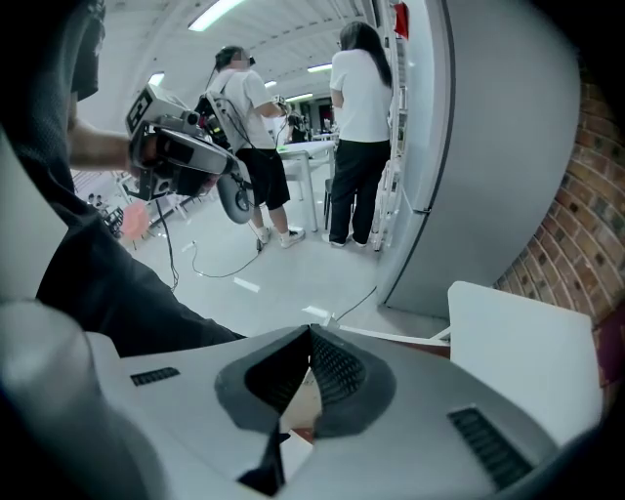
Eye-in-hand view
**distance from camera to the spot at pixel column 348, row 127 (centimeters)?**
64.3 centimeters or so.

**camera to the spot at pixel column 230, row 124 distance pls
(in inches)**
Roughly 25.2 inches.

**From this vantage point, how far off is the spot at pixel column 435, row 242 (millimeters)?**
Depth: 447 millimeters.

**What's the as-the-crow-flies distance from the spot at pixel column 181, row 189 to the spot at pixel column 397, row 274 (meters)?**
Estimated: 0.790 meters.

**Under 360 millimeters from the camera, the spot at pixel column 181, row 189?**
yes

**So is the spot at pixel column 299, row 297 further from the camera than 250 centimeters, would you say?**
no

